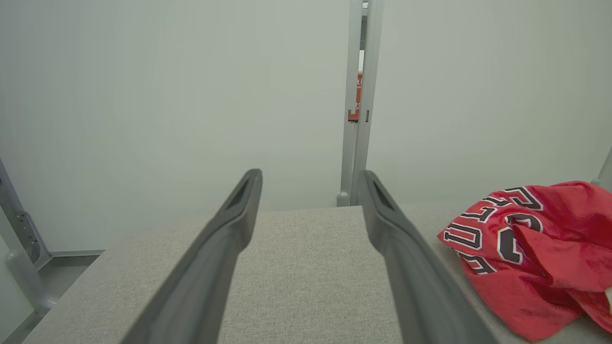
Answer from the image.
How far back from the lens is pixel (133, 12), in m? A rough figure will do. The depth is 0.52 m.
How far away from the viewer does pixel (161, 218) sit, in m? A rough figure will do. 0.73 m or so.
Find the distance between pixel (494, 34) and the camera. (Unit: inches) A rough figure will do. Approximately 25 in.
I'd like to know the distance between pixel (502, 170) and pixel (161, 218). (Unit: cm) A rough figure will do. Looks like 112 cm.
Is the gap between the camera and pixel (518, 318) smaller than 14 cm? No
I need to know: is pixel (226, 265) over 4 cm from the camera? Yes
